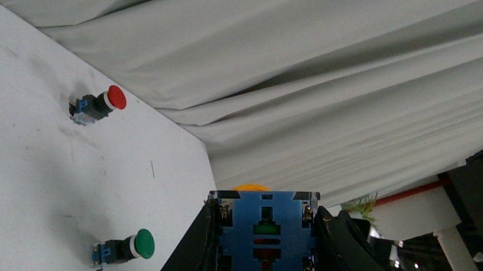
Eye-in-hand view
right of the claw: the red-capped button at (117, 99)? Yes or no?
No.
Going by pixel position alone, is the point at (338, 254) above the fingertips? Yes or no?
No.
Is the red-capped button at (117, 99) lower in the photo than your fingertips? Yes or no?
No.
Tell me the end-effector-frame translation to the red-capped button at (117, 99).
Left: 17.1 centimeters, down: 11.2 centimeters, forward: 34.9 centimeters.
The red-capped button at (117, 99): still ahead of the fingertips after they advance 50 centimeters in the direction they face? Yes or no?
No.
